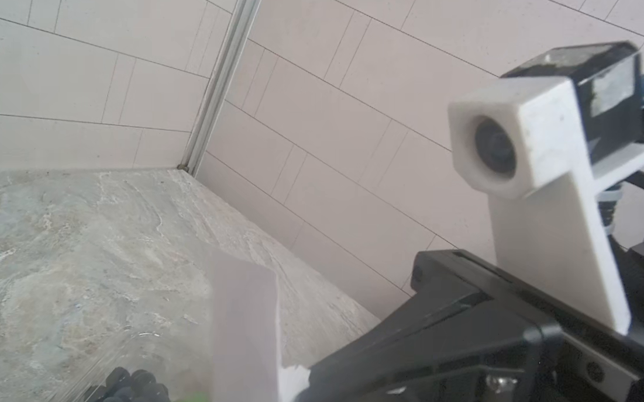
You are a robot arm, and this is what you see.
For this image, determine the depth of the surface at (192, 282).
51.4 centimetres.
Need depth of the surface at (362, 2) from the camera.
70.8 centimetres.
depth from camera for the surface at (105, 127)
66.0 centimetres.
From where this photo was taken, how far away is the surface at (2, 166)?
54.1 centimetres.
Which is nearer to the camera, would you say: the surface at (25, 357) or the surface at (349, 106)?
The surface at (25, 357).
In this picture, how far from the camera is the surface at (244, 161)?
84.1 centimetres.
